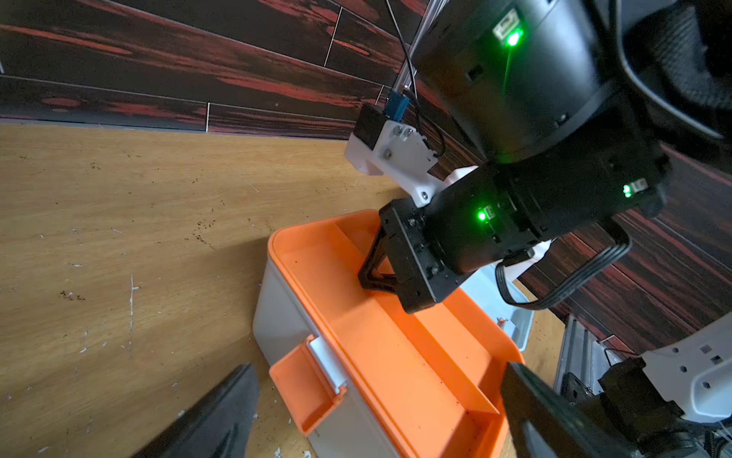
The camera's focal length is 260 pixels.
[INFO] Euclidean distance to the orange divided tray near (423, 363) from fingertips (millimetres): 140
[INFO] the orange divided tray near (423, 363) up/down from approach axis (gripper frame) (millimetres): down 103
